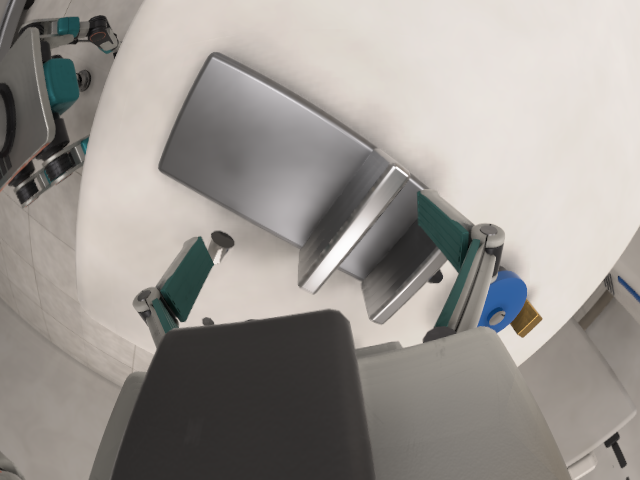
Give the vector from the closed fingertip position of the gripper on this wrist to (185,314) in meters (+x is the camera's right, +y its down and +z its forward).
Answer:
(-0.068, 0.049, -0.040)

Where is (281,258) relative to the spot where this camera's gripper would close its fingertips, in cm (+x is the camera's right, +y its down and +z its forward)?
(-3.7, 2.8, 13.3)

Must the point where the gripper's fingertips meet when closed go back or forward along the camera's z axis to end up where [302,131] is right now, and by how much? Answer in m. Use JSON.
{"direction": "forward", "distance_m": 0.044}

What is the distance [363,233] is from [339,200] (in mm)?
49

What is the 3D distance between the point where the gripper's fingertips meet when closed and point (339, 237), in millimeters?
36

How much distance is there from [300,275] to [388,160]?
11.8cm

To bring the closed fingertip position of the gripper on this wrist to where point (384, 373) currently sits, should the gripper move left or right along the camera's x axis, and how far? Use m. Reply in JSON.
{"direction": "right", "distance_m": 0.020}

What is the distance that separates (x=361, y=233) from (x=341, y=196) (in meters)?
0.051

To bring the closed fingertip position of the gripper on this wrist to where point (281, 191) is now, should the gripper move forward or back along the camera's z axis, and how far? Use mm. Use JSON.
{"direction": "forward", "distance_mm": 71}

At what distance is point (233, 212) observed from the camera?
9.97 inches

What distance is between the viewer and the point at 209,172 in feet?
0.755

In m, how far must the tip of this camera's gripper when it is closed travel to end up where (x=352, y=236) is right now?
0.042

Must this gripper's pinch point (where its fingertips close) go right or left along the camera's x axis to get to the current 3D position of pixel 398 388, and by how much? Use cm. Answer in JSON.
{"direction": "right", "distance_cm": 2.2}

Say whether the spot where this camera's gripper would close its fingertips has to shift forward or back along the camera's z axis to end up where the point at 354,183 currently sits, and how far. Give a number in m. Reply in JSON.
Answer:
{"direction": "forward", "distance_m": 0.049}

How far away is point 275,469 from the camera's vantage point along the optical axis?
0.060 feet

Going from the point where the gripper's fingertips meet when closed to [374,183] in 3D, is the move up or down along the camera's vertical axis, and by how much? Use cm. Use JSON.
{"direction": "up", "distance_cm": 3.3}

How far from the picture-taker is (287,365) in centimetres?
2.9

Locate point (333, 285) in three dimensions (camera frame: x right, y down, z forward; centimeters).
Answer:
(1.7, 5.6, 32.7)

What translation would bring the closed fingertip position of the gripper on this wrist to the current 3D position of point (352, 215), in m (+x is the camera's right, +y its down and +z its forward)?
(0.031, -0.011, 0.022)

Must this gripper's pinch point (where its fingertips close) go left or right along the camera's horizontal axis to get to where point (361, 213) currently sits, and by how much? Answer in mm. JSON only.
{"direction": "right", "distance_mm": 37}
